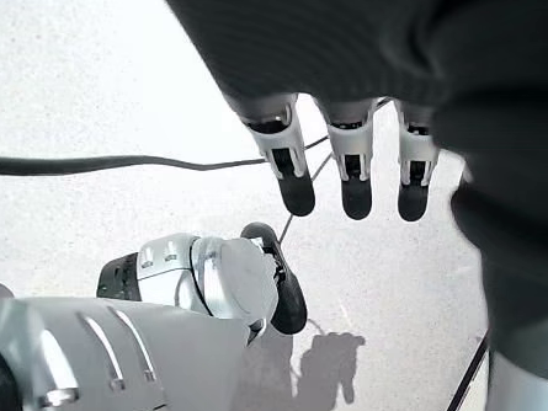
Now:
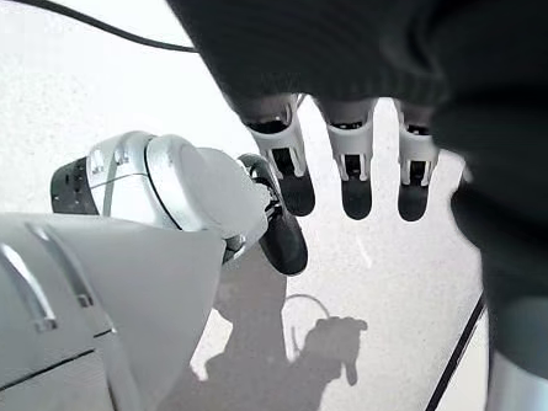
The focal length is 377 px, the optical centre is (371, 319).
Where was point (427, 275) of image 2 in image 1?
[423, 335]
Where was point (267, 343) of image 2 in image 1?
[265, 398]
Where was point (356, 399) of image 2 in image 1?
out of view
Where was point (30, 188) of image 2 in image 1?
[49, 249]
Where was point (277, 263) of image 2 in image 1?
[284, 324]
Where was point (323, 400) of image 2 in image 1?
out of view
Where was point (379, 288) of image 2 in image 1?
[376, 347]
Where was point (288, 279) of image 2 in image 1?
[289, 337]
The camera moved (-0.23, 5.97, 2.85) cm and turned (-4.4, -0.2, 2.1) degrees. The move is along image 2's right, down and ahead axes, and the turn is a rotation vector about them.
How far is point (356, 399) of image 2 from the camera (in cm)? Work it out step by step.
In image 1: out of view, so can't triangulate
Depth ≈ 79.6 cm
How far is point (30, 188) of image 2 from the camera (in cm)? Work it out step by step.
In image 1: (49, 249)
Lens distortion: too large to triangulate
Depth ≈ 60.4 cm
